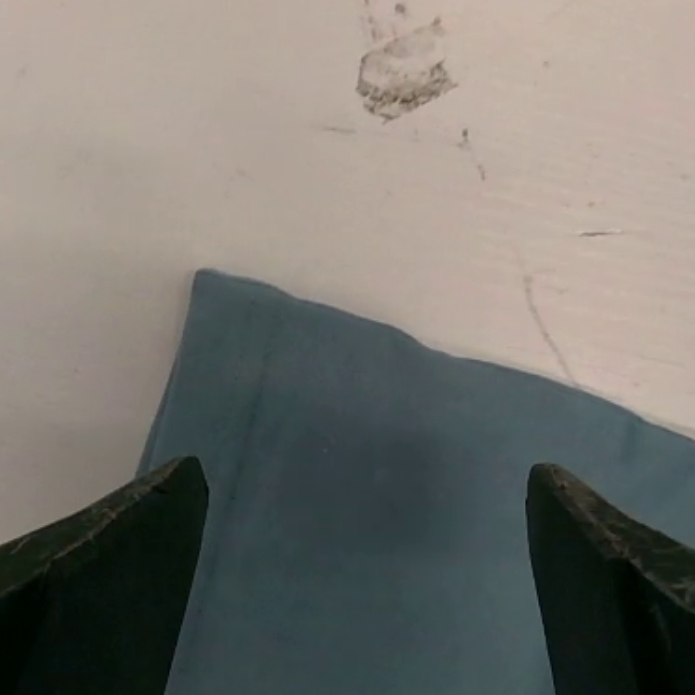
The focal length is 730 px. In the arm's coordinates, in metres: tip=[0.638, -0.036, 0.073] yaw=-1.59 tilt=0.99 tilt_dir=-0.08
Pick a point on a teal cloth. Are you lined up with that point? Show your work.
Teal cloth: at (358, 688)
Spot straight below the gripper: (352, 477)
Gap right in the image ~ 0.002 m
Gap up in the image ~ -0.055 m
Image right, in the arm's axes = (cos(yaw), sin(yaw)) = (cos(-1.59), sin(-1.59)) = (-0.019, -1.000)
Image up, in the arm's axes = (-sin(yaw), cos(yaw)) = (1.000, -0.019)
Move = gap right * image right + gap up * image up = 0.002 * (-0.019, -1.000) + (-0.055) * (1.000, -0.019) = (-0.055, -0.001) m
Target = tip + move = (0.638, -0.036) + (-0.055, -0.001) = (0.583, -0.037) m
Distance to move = sqrt((-0.055)**2 + (-0.001)**2) = 0.055 m
Lined up (within 0.02 m)? 0.055 >= 0.02, so no
